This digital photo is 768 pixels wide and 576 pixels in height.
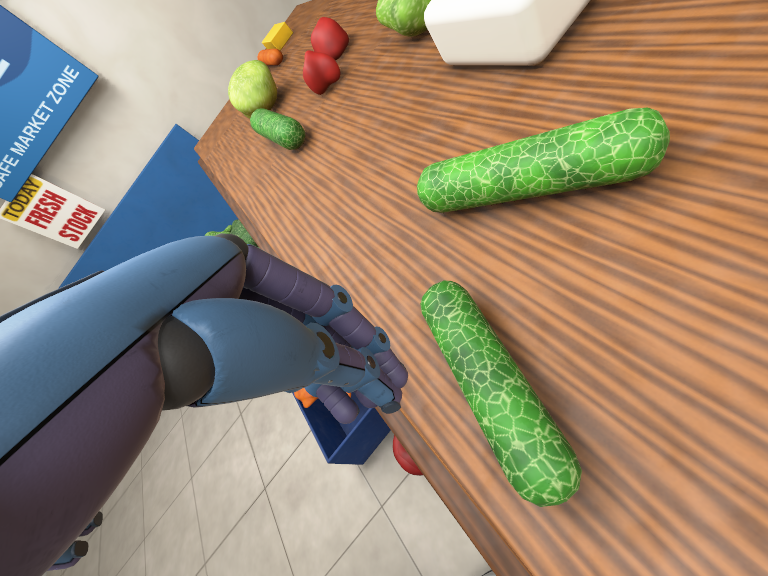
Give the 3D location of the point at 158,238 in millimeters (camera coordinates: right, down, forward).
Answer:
(-2014, -442, 2983)

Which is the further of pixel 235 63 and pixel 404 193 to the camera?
pixel 235 63

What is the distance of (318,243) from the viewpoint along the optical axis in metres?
0.781

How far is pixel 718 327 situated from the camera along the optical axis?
1.049ft

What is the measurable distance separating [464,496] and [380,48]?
116.3cm

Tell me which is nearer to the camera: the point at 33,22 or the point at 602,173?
the point at 602,173

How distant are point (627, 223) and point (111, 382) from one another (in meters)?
0.496

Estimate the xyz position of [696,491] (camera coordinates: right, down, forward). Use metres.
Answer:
(0.267, 0.174, 0.286)

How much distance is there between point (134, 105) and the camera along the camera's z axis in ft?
8.496

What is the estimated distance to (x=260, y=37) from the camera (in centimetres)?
281.3

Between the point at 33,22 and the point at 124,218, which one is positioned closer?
the point at 33,22

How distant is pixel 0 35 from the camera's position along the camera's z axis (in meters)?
2.016

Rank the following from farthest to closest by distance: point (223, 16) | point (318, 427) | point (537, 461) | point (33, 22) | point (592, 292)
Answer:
point (223, 16) → point (33, 22) → point (318, 427) → point (592, 292) → point (537, 461)

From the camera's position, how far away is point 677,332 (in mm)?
336

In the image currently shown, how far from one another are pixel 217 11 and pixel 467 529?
3561 millimetres

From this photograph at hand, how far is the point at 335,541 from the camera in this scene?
136.9cm

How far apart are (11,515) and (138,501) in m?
3.192

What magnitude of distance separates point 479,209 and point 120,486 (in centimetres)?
340.9

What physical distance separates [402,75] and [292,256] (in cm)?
55.2

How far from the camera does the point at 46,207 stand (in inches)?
98.55

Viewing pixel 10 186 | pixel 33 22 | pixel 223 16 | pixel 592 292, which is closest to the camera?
pixel 592 292

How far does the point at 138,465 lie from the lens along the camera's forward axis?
254.1 cm

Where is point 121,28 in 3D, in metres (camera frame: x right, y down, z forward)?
(-1.859, -1.837, 2.365)
